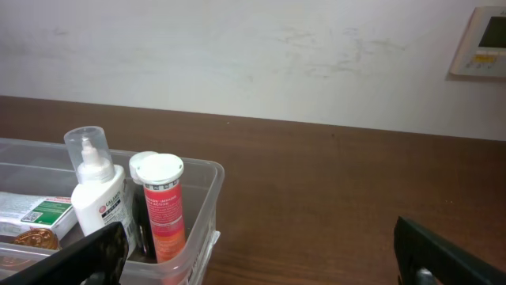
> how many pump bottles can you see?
just one
> Determine how far the end effector tips are from the orange tube at (162, 210). Measure in cm. Roughly is fine. Answer in JSON.
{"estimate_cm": 12}
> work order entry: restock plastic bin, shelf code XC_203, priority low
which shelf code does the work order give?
the shelf code is XC_203.
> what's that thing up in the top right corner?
it's a white wall-mounted panel with a dark screen.
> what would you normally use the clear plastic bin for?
storing and organizing small items
